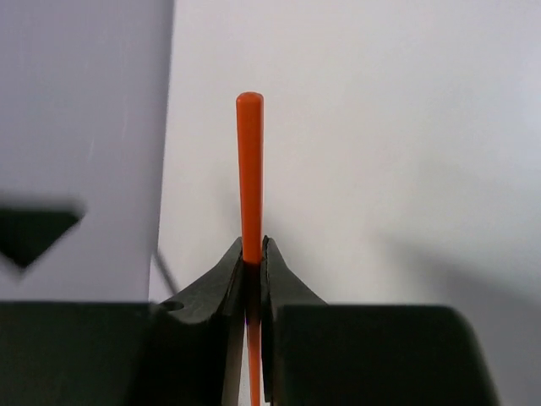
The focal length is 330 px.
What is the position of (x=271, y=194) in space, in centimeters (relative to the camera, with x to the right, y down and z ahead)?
(0.1, -1.5, 35.4)

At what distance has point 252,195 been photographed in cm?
9.6

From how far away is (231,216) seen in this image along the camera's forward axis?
0.438 m

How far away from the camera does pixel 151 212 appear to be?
0.770m

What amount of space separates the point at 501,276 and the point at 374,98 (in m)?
0.139

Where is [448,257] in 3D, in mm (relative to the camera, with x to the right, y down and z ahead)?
(106, 29, 196)

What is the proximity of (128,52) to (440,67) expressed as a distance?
591 millimetres

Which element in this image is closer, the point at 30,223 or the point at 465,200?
the point at 465,200

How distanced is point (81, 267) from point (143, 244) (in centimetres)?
14.1

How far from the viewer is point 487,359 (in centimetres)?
18.0

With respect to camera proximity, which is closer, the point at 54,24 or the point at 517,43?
the point at 517,43

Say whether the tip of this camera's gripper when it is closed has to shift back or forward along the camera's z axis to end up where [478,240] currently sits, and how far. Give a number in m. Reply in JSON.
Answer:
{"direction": "forward", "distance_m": 0.032}

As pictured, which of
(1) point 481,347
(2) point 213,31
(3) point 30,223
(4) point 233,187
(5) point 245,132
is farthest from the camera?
(2) point 213,31

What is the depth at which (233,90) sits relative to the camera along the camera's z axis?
1.365 feet

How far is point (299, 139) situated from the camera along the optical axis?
309 mm

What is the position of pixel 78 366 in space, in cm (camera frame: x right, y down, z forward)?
(-1.8, 1.5, 3.0)

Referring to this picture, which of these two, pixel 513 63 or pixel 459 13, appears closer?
pixel 513 63

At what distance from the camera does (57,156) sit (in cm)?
62.6

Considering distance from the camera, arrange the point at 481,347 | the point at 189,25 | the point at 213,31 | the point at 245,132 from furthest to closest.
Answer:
the point at 189,25
the point at 213,31
the point at 481,347
the point at 245,132

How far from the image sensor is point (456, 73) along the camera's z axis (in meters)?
0.187

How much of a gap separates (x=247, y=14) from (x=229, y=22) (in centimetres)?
4.6

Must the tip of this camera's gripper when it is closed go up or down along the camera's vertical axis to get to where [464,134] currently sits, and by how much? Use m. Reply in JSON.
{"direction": "up", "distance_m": 0.058}

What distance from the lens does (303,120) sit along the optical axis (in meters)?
0.305

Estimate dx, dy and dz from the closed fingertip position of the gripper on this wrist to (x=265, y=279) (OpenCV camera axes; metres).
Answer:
(0.005, 0.004, -0.053)

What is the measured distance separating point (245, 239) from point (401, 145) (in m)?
0.156

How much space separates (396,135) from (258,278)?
156mm

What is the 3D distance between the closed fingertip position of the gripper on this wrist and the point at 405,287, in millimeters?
126
